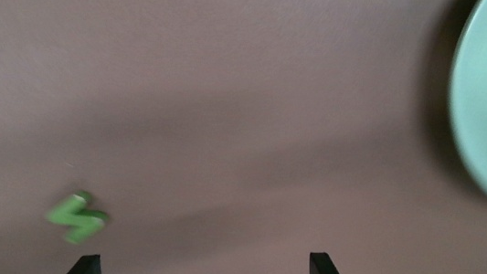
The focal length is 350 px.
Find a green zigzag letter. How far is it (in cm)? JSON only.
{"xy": [76, 219], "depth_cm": 26.1}
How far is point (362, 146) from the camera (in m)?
0.254
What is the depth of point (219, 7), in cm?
23.3
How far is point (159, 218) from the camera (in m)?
0.269
